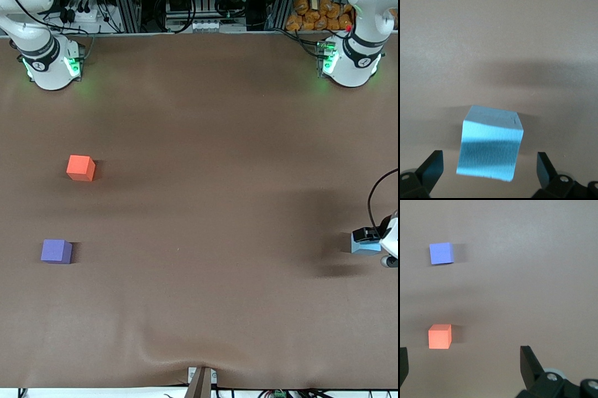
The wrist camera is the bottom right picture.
Q: how far are the fingertips from the purple block seen at (440, 254)?
=> 43.3 centimeters.
